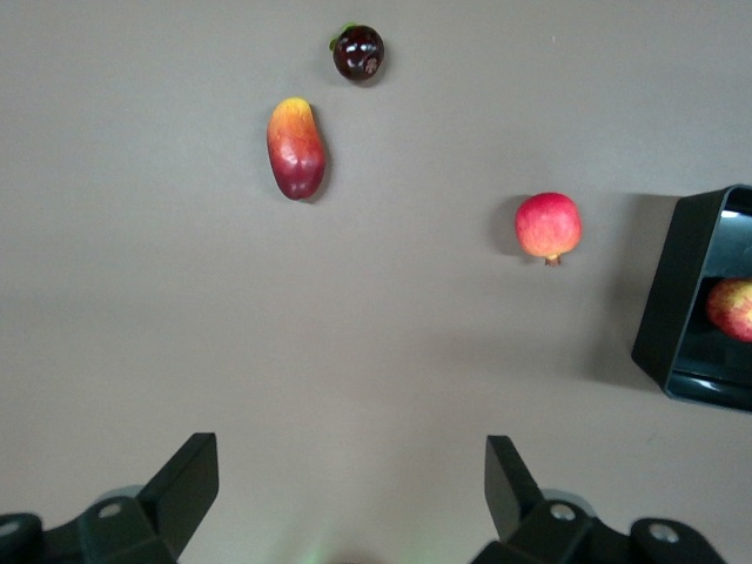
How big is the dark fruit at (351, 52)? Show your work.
True size ≈ 5.9 cm
Opposite edges: (333, 52), (383, 52)
Size in pixels = 383 - 333 = 50 px
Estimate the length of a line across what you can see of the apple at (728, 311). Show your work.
True size ≈ 6.9 cm
Opposite edges: (728, 279), (728, 336)
Size in pixels = 336 - 279 = 57 px
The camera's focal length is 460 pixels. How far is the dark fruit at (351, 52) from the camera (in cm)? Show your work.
Distance from the camera = focal length · true size / size in pixels = 460 · 5.9 / 50 = 54.3 cm
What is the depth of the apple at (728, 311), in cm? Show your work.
Distance from the camera = focal length · true size / size in pixels = 460 · 6.9 / 57 = 55.7 cm
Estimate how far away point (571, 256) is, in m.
0.592
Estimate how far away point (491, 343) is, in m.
0.619
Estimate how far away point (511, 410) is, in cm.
63.3
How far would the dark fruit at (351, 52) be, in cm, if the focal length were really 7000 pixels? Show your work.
Distance from the camera = focal length · true size / size in pixels = 7000 · 5.9 / 50 = 826.0 cm
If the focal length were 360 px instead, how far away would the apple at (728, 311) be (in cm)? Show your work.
Distance from the camera = focal length · true size / size in pixels = 360 · 6.9 / 57 = 43.6 cm
